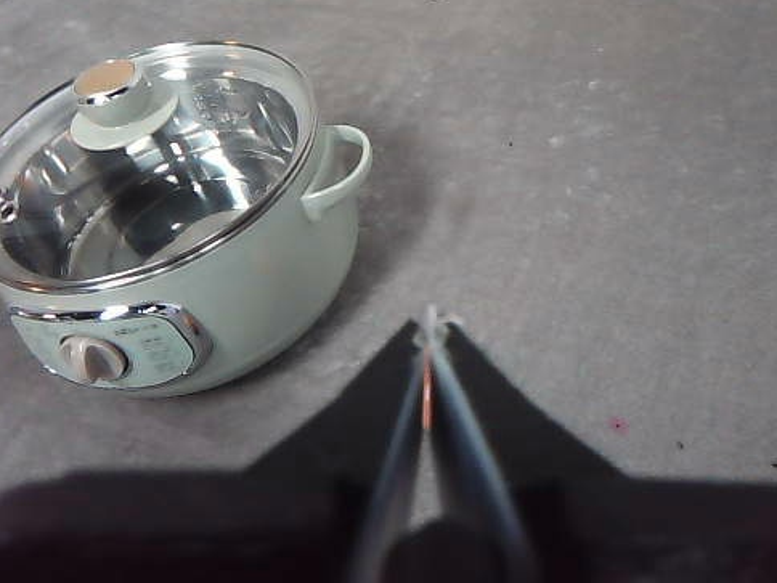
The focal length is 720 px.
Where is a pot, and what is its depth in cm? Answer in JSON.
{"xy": [158, 220], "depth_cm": 57.2}
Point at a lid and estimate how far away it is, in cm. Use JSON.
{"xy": [132, 169], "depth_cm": 55.0}
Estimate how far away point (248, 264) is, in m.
0.429
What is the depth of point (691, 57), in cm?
66.7
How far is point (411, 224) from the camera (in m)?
0.579
